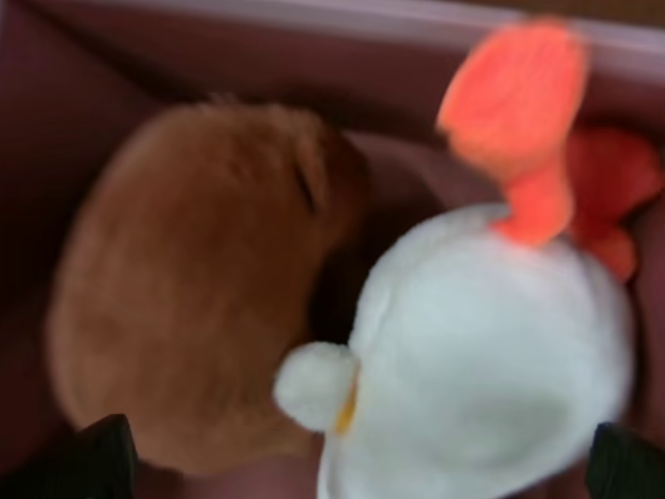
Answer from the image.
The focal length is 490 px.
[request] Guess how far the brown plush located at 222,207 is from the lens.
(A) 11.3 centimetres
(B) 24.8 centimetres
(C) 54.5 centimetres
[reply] (A)
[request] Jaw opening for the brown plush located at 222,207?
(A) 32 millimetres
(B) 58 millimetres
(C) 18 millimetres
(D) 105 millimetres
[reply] (B)
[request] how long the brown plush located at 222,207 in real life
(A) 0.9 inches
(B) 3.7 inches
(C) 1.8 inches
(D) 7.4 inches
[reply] (B)
